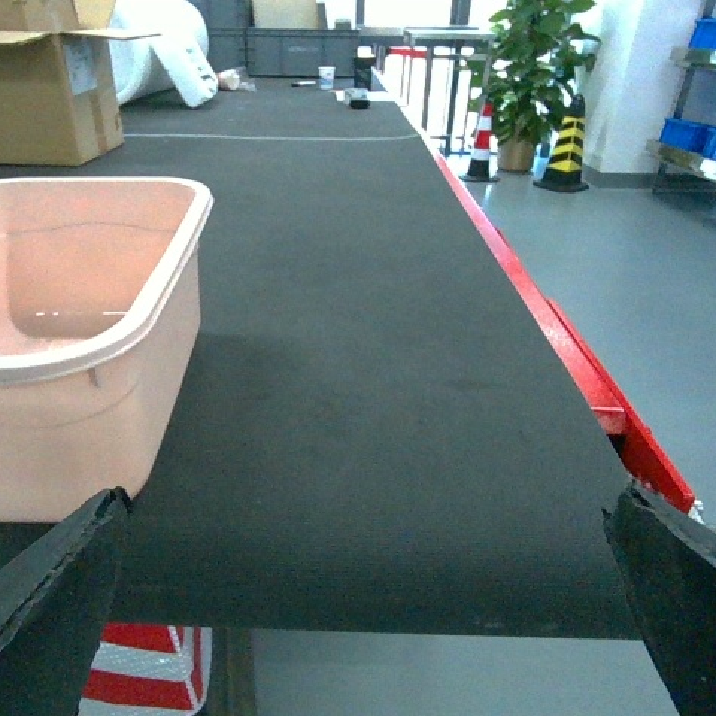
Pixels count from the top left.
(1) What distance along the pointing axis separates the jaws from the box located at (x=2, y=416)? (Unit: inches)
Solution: about 7.2in
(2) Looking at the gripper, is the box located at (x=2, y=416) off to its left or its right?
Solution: left
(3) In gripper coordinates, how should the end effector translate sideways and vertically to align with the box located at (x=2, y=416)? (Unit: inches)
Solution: left 7.0in and down 4.3in
